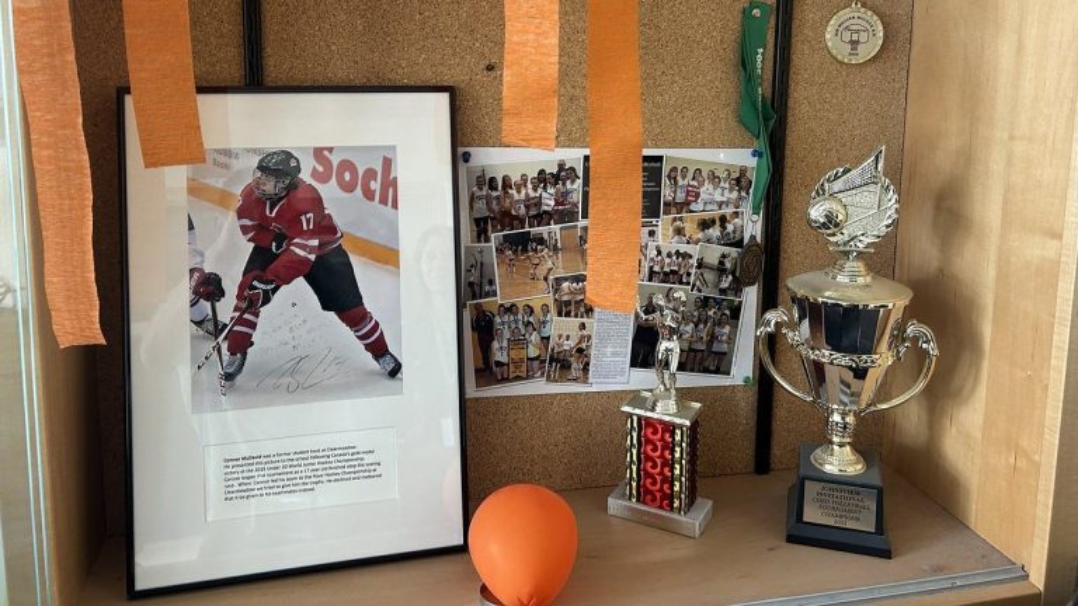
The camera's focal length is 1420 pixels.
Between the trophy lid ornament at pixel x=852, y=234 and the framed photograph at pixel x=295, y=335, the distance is 0.6 m.
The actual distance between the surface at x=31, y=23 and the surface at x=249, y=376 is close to 0.4 m.
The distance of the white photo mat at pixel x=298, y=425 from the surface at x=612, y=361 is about 0.4 m.
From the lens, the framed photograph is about 1.4 m away.
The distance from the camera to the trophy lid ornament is 1.4 m.
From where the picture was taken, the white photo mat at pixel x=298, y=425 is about 1.4 m away.
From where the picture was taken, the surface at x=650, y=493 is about 1.5 m away.
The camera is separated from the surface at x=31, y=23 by 1.1 m.
